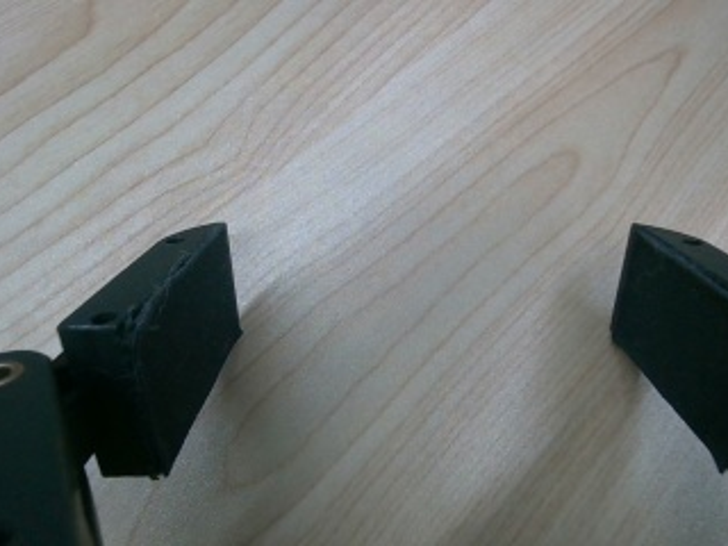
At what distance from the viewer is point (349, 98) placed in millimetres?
129

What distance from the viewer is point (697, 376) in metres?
0.072

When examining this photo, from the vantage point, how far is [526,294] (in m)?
0.107

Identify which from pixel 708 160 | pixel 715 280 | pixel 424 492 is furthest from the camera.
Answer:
pixel 708 160

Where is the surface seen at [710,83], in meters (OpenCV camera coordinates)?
(0.095, -0.052, 0.129)

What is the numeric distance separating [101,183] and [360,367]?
0.251 ft

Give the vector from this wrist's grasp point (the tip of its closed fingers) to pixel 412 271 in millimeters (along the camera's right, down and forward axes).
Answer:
(-1, 4, 2)

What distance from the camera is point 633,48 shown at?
5.27 inches

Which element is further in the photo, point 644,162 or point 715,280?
point 644,162

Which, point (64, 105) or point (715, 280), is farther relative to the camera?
point (64, 105)

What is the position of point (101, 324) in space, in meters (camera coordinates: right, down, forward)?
(-0.033, 0.006, 0.064)

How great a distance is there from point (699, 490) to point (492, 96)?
0.331 ft

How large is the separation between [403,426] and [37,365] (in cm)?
6.2

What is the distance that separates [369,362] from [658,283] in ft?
0.183

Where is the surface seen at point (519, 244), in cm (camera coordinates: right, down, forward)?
(3.6, -0.7, 11.1)

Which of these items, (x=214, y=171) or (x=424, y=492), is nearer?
(x=424, y=492)

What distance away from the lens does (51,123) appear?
0.129 meters

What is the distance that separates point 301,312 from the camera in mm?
107

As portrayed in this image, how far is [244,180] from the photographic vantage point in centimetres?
12.0

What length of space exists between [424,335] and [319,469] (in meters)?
0.034

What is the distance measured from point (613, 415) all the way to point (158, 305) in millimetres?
86

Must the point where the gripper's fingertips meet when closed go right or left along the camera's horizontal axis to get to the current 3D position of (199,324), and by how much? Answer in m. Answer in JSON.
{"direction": "left", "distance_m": 0.038}

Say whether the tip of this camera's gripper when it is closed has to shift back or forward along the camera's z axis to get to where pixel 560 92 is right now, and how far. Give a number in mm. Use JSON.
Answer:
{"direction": "forward", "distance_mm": 21}

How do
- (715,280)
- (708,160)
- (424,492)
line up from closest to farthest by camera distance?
(715,280)
(424,492)
(708,160)

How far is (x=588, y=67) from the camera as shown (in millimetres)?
131

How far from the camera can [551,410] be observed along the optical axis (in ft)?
0.318

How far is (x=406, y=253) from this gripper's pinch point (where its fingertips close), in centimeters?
0.5
